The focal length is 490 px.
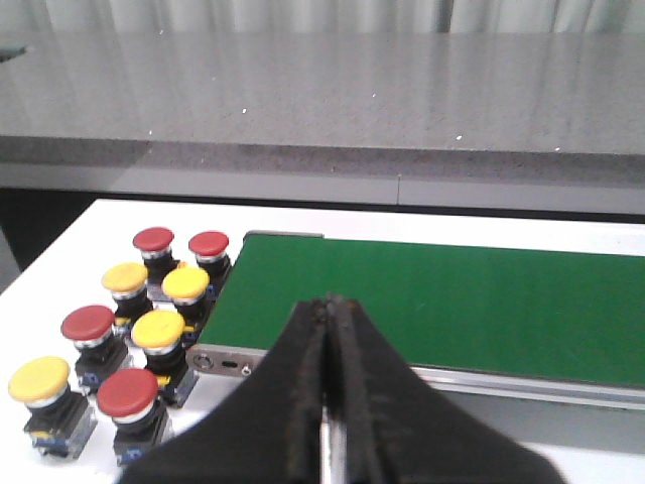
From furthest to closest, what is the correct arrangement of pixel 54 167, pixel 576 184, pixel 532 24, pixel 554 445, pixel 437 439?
pixel 532 24, pixel 54 167, pixel 576 184, pixel 554 445, pixel 437 439

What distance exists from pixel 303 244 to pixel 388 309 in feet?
0.377

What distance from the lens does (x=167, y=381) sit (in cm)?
37.9

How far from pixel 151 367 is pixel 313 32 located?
91.7cm

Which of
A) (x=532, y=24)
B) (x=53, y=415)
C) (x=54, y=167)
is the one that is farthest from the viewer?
(x=532, y=24)

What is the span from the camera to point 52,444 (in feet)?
1.157

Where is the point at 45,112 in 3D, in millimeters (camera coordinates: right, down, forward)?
(-398, -154, 714)

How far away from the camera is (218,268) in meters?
0.475

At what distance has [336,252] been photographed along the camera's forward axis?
46.0cm

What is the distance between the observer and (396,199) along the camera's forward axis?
25.17 inches

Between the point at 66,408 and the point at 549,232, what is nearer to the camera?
the point at 66,408

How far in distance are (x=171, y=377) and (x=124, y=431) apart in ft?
0.193

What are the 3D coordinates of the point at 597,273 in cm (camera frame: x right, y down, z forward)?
(23.3, 4.6, 42.4)

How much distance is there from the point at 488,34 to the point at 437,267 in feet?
2.624

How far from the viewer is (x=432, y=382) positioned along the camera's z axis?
0.348 metres

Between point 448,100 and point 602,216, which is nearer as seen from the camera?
point 602,216

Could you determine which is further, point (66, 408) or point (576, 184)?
point (576, 184)

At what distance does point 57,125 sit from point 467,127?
1.780ft

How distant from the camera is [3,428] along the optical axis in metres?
0.390

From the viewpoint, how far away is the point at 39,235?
0.764 metres

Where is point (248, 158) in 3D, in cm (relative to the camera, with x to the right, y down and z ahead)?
(-9.4, -7.7, 62.3)

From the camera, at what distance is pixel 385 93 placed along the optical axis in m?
0.753
